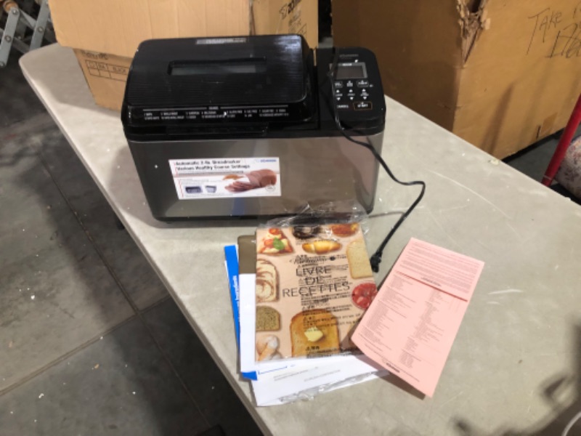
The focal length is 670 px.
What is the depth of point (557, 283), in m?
1.052
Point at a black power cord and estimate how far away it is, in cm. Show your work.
Pixel: (379, 158)
Opposite edges: (333, 47), (396, 228)
Span in pixels = √((396 − 333)² + (228 − 47)²) = 192 px
Physical span ≈ 30.9 cm
Distance = focal length × physical span / span in pixels = 670 × 30.9 / 192 = 107.8 cm
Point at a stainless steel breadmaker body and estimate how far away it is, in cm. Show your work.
Pixel: (252, 126)
Opposite edges: (123, 124), (383, 126)
Span in pixels = √((383 − 123)² + (126 − 124)²) = 260 px
Physical span ≈ 40.2 cm
Distance = focal length × physical span / span in pixels = 670 × 40.2 / 260 = 103.6 cm
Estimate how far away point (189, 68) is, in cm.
104.9
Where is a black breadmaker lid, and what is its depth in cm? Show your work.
Pixel: (219, 83)
Opposite edges: (126, 89), (312, 77)
Span in pixels = √((312 − 126)² + (89 − 77)²) = 186 px
Physical span ≈ 28.2 cm
Distance = focal length × physical span / span in pixels = 670 × 28.2 / 186 = 101.6 cm
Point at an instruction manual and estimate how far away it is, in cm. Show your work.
Pixel: (418, 312)
Opposite edges: (392, 372), (446, 250)
Span in pixels = √((446 − 392)² + (372 − 250)²) = 133 px
Physical span ≈ 20.0 cm
Distance = focal length × physical span / span in pixels = 670 × 20.0 / 133 = 100.8 cm
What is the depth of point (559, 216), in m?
1.140
